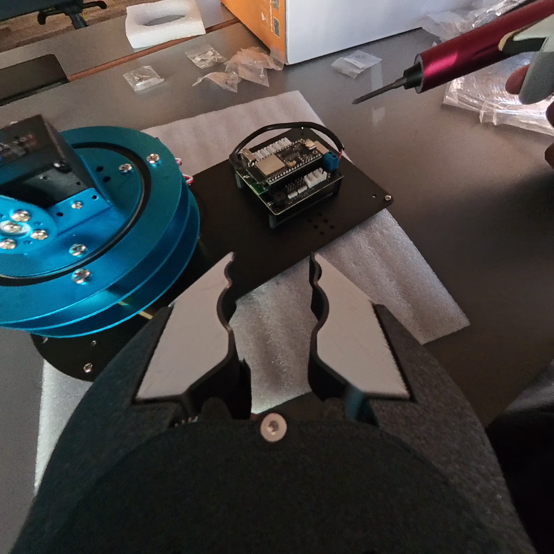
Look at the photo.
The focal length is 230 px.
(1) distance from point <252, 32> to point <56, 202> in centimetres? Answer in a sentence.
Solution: Point <56, 202> lies at a distance from point <252, 32> of about 45.2 cm.
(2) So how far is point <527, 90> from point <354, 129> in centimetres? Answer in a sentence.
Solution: The segment joining point <527, 90> and point <354, 129> has a length of 13.2 cm.
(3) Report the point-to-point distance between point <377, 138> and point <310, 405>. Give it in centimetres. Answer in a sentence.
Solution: The actual distance between point <377, 138> and point <310, 405> is close to 26.4 cm.
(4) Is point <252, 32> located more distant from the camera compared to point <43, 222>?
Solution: Yep
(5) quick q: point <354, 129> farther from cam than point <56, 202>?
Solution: Yep
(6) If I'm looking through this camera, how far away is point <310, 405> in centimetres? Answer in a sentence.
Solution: The image puts point <310, 405> at a depth of 14.4 cm.
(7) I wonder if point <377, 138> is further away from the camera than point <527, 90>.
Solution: Yep
